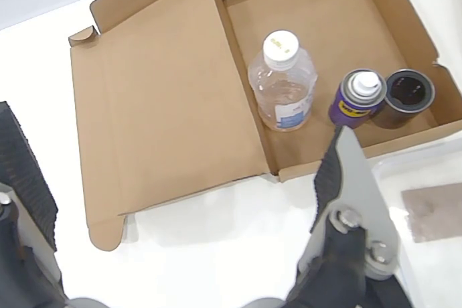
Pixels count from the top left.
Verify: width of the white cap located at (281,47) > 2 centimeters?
yes
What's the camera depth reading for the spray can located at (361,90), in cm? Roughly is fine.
It's about 32 centimeters away.
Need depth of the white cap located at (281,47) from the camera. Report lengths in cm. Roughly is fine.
Estimated at 27 centimeters.
